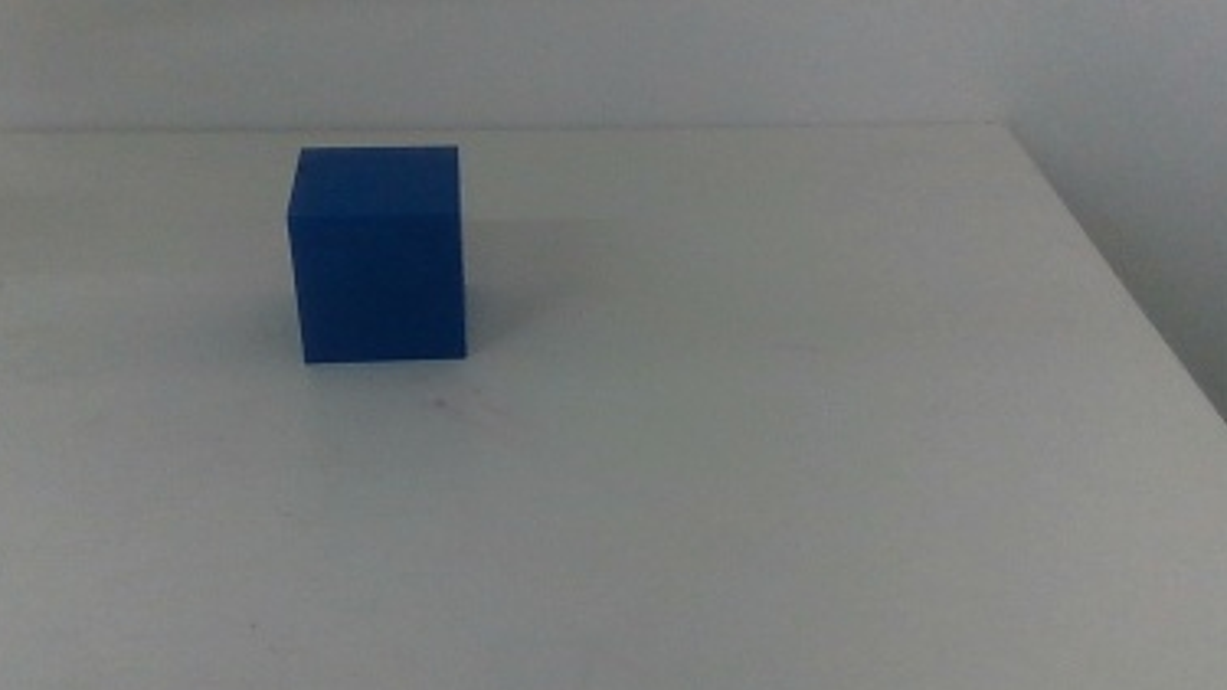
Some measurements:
The physical width of the blue cube comes out to 5.1cm.
The estimated depth of the blue cube from the camera is 44.9cm.
